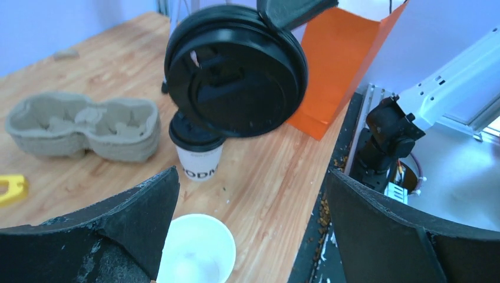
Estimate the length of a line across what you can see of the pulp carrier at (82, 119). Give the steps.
Real size ≈ 10.2 cm
Edge pixels: (81, 155), (84, 95)
Size in the image = √((84 - 81)² + (155 - 95)²) = 60 px
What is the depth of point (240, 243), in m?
0.39
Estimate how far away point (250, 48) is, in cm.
13.0
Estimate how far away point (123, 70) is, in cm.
61.9
